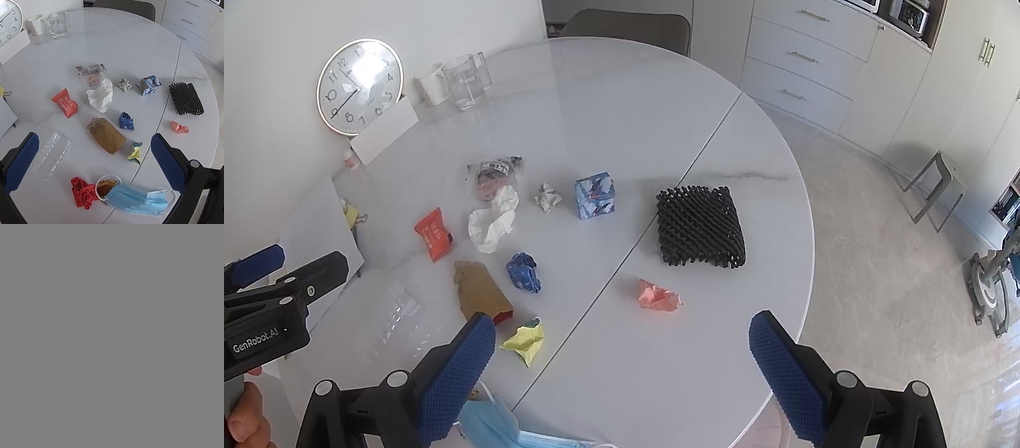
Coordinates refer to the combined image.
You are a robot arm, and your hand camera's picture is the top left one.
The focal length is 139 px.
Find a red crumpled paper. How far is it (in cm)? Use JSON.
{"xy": [83, 191], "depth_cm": 24.6}
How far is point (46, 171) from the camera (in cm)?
30.6
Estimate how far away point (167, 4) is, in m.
1.415
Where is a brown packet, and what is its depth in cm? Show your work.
Position in the image: (105, 138)
Endpoints: (97, 143), (113, 126)
Apparent span = sqrt((113 - 97)^2 + (143 - 126)^2) = 23 px
Physical span ≈ 5.7 cm
Distance = focal length * physical span / apparent span = 139 * 5.7 / 23 = 34.4 cm
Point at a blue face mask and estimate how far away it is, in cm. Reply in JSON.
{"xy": [137, 198], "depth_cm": 22.6}
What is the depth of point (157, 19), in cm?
169.6
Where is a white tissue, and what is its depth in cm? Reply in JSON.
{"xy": [100, 97], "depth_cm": 41.4}
